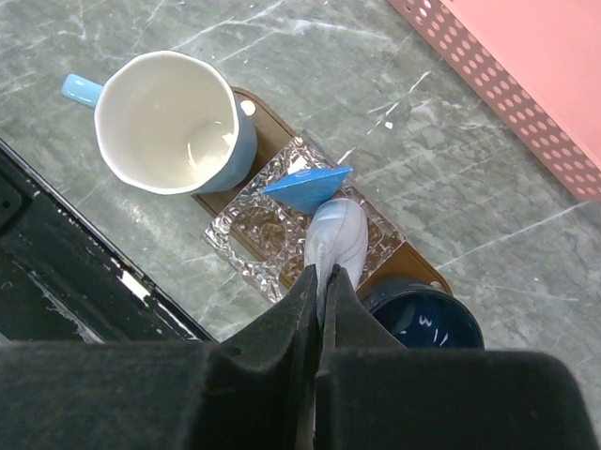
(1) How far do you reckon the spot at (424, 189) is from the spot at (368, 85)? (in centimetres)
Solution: roughly 10.9cm
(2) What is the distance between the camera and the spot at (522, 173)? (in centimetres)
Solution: roughly 36.4cm
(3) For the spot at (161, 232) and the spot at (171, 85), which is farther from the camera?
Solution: the spot at (161, 232)
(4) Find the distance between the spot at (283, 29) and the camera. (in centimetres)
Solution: roughly 37.2cm
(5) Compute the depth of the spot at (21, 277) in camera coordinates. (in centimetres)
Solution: roughly 39.2cm
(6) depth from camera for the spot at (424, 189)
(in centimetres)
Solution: roughly 37.0cm
